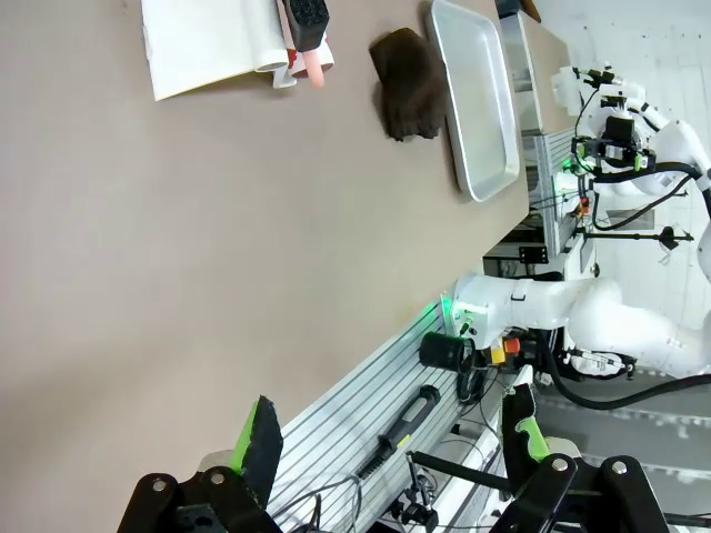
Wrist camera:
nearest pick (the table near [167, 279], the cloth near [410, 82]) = table
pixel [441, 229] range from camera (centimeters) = 62.5
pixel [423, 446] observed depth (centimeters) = 88.1
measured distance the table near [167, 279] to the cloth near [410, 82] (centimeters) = 37.3
